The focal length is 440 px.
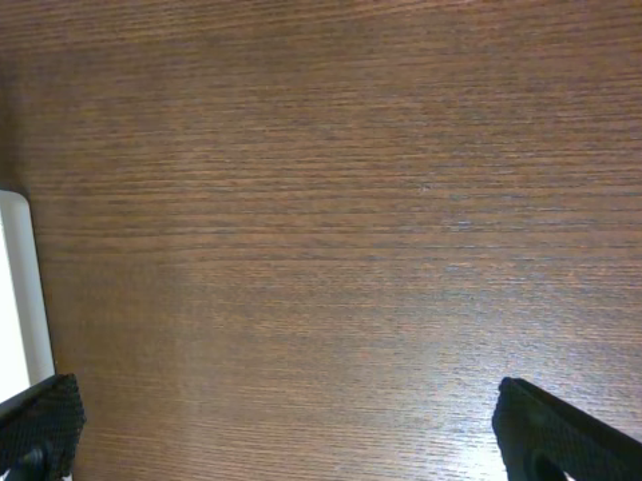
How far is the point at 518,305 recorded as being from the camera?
19.7cm

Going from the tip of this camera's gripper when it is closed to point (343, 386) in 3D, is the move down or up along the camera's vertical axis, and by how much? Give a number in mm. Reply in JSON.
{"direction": "down", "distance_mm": 36}

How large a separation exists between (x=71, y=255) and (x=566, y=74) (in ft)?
0.786

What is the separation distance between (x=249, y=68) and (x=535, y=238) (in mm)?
143

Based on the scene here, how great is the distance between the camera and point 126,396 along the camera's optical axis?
8.85 inches

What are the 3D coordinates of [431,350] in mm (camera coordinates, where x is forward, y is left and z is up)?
(204, -50, -51)

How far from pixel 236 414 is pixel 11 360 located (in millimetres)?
107

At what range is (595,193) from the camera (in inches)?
7.31

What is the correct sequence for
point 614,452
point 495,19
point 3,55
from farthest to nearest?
point 3,55
point 495,19
point 614,452

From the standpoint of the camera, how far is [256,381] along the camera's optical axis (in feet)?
0.708

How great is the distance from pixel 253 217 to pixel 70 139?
0.325ft

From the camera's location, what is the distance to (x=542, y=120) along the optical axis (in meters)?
0.182

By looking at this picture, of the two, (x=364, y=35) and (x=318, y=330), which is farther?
(x=318, y=330)

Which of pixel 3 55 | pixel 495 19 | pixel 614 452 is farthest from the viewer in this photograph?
pixel 3 55

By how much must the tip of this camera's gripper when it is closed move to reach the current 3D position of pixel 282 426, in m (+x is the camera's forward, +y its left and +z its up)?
(0.124, 0.011, -0.060)

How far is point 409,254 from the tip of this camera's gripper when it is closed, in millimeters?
117

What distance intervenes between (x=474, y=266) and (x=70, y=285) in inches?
7.84

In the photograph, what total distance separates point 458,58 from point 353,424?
0.173 metres

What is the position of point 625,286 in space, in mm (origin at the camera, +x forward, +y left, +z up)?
(192, -127, -19)

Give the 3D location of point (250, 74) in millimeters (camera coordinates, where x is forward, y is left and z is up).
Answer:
(189, 31, 73)

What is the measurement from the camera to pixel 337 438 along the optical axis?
8.55 inches

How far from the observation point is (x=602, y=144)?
18.2 centimetres

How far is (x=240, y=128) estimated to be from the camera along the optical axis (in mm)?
194

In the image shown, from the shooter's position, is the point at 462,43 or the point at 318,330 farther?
the point at 318,330

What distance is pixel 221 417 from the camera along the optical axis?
0.222 meters

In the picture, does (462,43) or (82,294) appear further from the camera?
(82,294)

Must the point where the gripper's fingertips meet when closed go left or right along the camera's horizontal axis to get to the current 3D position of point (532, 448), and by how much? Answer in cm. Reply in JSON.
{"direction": "right", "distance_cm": 4.8}
